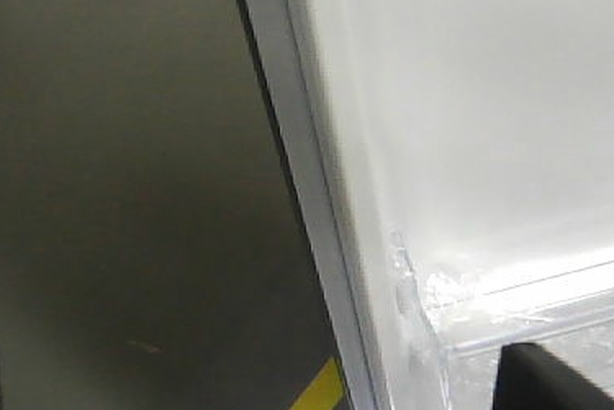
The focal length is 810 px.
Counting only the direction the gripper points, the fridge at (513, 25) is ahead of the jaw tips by 33.4 centimeters.
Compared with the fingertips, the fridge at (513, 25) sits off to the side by 14.5 centimeters to the right.
